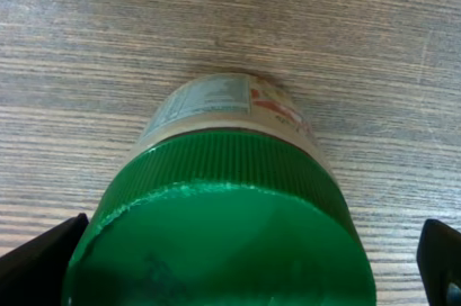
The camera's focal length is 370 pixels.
The left/right gap between the gripper fingers and the green-lidded jar at (221, 228) measures 0.006 meters to the left.
Per the wrist feed, pointing the jaws at the green-lidded jar at (221, 228) needs a move up.
